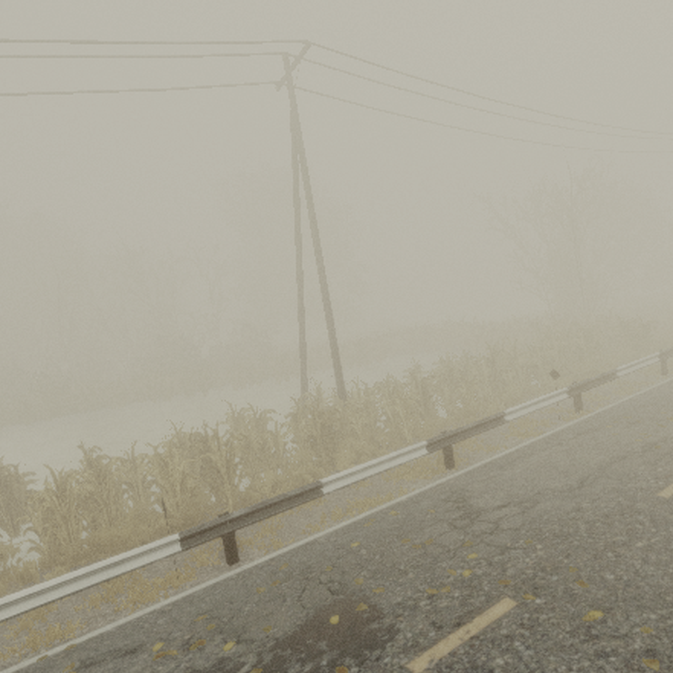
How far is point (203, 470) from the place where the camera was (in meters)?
11.3

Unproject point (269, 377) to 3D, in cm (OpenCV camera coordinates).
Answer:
(-443, 283, 3323)

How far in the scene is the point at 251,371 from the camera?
3036 cm

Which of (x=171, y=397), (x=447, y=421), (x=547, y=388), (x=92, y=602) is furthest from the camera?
(x=171, y=397)

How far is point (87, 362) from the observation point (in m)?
34.9

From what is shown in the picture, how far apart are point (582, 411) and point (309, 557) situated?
30.3 feet

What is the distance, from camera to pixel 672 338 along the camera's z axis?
20.0m

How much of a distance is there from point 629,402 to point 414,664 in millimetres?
10888

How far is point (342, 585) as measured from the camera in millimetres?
6573

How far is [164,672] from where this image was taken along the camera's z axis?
5538 mm

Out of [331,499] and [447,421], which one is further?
[447,421]

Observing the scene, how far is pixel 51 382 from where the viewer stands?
3338cm

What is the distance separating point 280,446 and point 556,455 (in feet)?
22.0

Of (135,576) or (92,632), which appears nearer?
(92,632)

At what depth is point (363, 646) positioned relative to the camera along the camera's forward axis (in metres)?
5.28

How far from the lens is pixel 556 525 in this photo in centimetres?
703

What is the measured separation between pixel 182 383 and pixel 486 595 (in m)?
26.5

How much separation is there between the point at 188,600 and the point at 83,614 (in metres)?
1.82

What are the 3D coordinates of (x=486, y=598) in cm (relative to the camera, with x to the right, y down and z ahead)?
(180, 315, 567)

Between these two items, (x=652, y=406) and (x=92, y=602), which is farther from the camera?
(x=652, y=406)

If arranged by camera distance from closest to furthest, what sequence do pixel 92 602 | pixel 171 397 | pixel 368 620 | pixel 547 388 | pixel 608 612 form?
pixel 608 612, pixel 368 620, pixel 92 602, pixel 547 388, pixel 171 397
